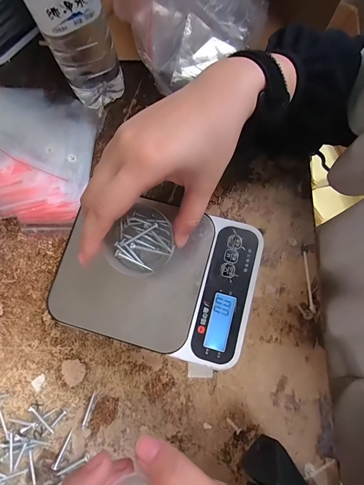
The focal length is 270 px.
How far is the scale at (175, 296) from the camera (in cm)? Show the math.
Opposite edges: (65, 248), (251, 303)
Real size ≈ 19.4 cm
Size in pixels = √((251 - 65)² + (303 - 248)²) = 194 px
Distance = focal length · real size / size in pixels = 270 · 19.4 / 194 = 27.0 cm
